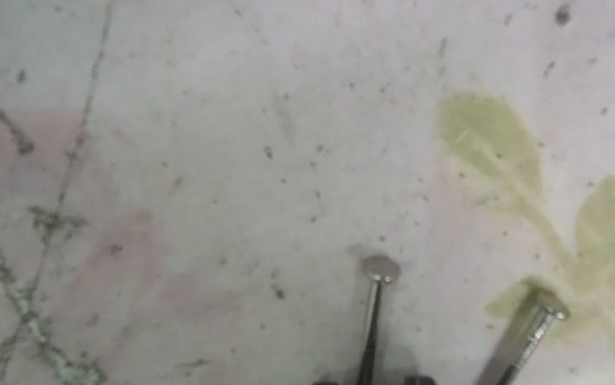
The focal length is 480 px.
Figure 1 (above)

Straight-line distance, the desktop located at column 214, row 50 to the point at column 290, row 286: 4 cm.
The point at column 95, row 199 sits 9 cm from the camera.
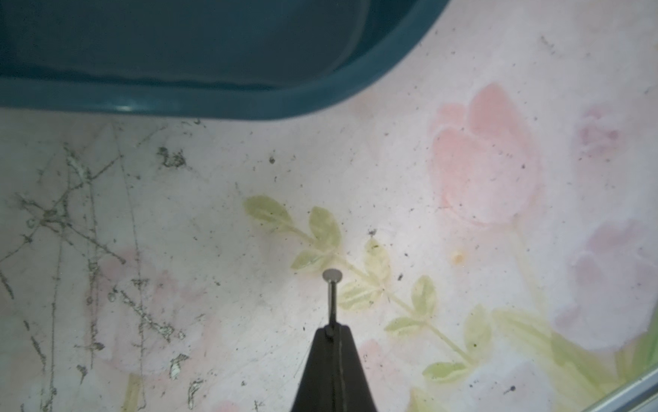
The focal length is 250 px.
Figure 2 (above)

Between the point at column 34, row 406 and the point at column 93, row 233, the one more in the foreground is the point at column 93, row 233.
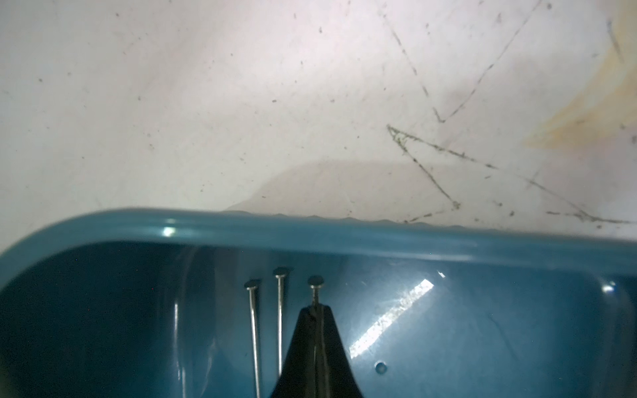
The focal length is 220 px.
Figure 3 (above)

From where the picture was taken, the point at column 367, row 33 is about 10 cm away.
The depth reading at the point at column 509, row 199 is 10 cm.
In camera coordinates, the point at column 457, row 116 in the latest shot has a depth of 10 cm.
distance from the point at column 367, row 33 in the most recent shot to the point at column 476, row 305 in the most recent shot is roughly 13 cm
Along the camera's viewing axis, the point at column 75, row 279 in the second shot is 14 cm out.
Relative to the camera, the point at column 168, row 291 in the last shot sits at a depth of 11 cm.
